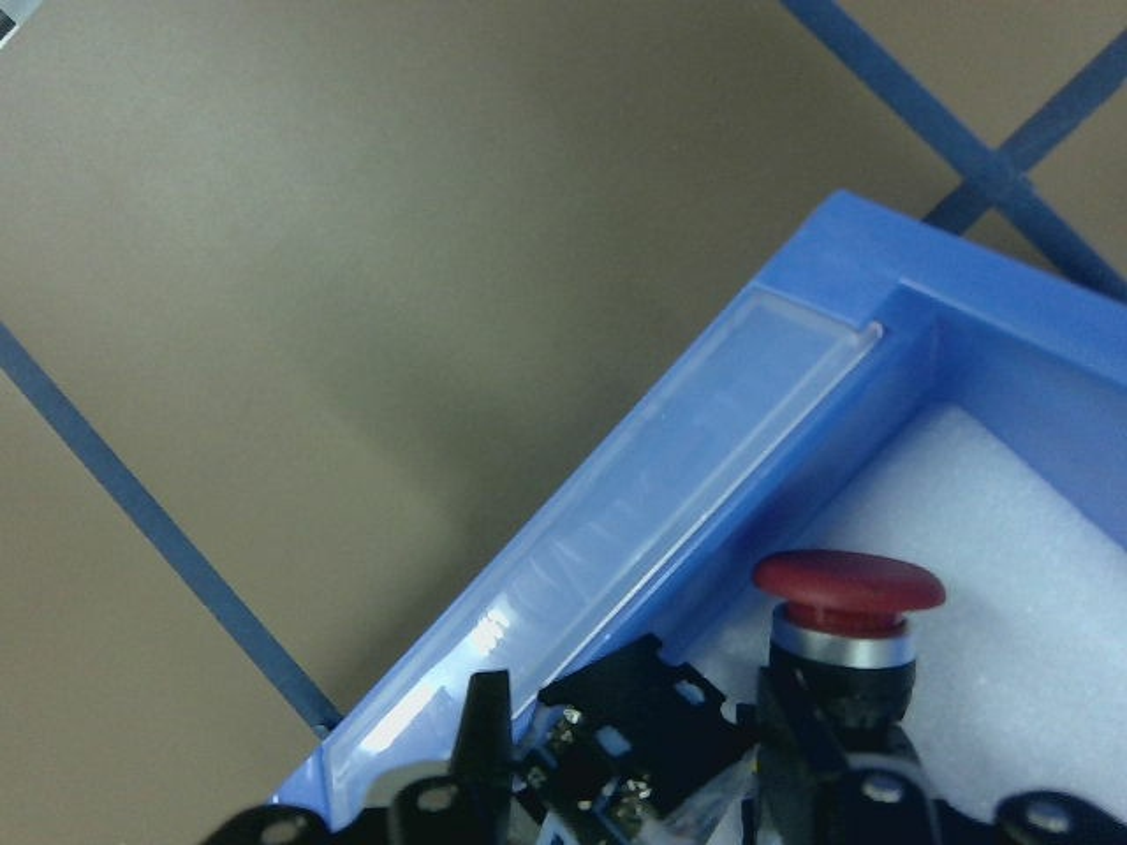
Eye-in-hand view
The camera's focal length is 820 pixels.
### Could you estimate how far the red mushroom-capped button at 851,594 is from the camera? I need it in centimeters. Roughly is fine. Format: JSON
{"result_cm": 16}

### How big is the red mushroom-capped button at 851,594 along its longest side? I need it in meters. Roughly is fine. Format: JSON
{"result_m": 0.04}

